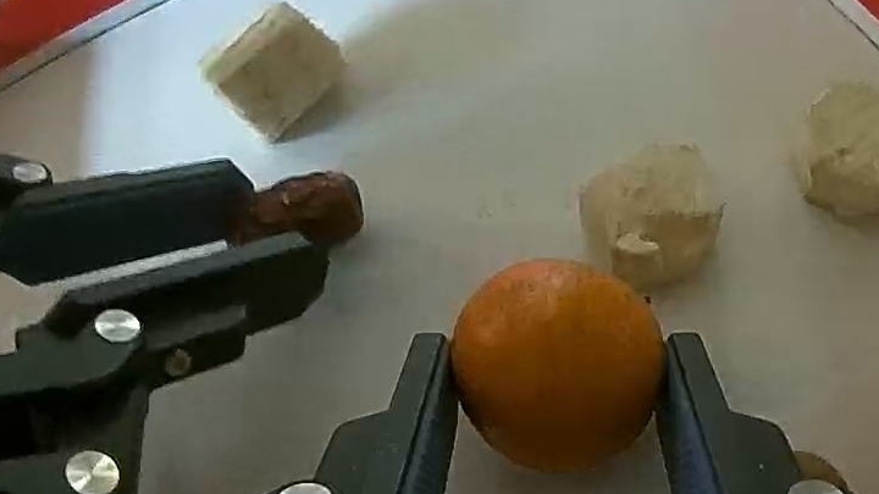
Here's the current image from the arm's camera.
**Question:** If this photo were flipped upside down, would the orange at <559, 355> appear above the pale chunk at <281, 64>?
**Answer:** Yes.

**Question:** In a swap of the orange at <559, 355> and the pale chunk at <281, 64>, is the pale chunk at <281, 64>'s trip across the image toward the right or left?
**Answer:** Right.

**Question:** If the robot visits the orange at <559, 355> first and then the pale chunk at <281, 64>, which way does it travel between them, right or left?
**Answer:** Left.

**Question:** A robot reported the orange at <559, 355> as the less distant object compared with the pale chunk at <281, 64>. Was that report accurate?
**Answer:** Yes.

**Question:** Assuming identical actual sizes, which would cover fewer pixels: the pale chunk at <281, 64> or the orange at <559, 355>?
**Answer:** The pale chunk.

